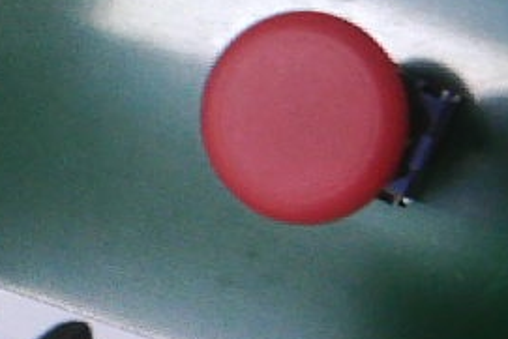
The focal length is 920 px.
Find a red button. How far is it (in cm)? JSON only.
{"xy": [304, 100], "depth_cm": 15.1}
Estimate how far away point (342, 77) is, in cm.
15.0
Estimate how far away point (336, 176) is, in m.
0.15
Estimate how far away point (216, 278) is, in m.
0.24
